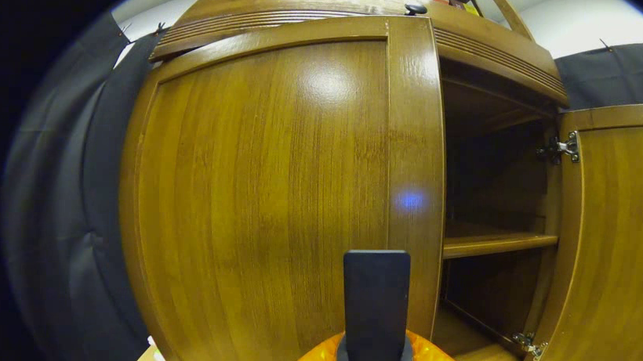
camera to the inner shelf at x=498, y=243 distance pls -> 23.3 cm
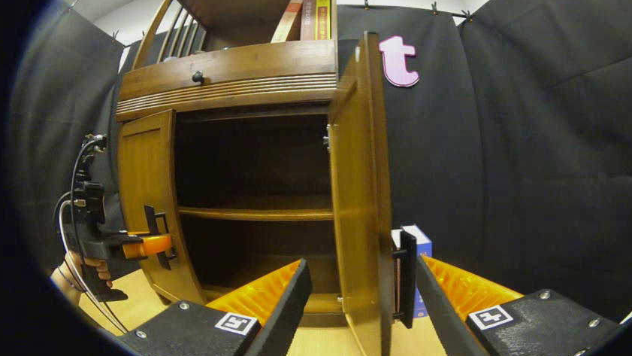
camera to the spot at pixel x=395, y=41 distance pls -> 87.5 cm
